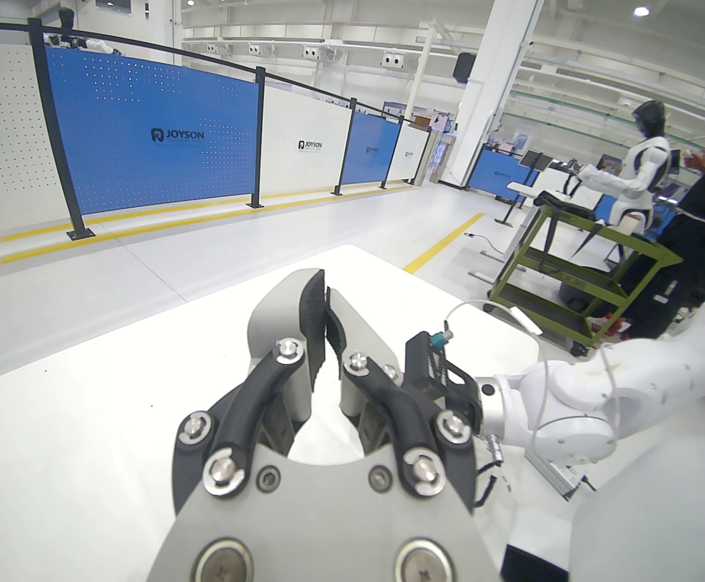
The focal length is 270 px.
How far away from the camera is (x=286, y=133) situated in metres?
2.613

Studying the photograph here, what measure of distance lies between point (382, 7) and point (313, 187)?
4736mm

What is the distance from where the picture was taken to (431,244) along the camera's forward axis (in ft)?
9.035

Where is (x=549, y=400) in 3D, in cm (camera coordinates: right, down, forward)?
(22.9, 11.2, 26.8)

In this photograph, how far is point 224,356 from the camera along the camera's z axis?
419mm

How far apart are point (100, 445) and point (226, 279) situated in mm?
1388

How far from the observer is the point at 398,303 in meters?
0.648

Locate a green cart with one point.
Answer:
(578,286)

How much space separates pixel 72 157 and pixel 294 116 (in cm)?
189.3

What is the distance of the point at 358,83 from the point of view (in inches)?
219.13

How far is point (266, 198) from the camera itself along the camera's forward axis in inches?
112.57

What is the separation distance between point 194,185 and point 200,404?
7.383 feet

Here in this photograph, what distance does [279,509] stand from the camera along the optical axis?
0.192ft

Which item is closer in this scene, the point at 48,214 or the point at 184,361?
the point at 184,361

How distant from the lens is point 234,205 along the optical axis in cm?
249.7

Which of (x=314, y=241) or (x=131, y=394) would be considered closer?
(x=131, y=394)

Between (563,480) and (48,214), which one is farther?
(48,214)

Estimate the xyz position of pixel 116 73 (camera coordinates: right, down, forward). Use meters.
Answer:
(-1.255, -1.279, 1.374)
